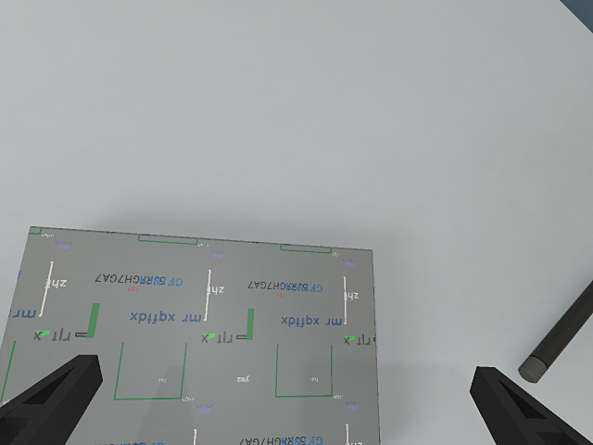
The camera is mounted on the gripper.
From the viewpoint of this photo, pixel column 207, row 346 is 5.0in away.
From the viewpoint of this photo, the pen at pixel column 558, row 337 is 7.0in away.
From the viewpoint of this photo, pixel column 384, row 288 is 6.9in away.
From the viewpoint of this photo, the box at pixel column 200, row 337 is 5.0in away.
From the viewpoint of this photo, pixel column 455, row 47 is 9.1in away.
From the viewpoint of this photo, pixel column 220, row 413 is 4.8in away.
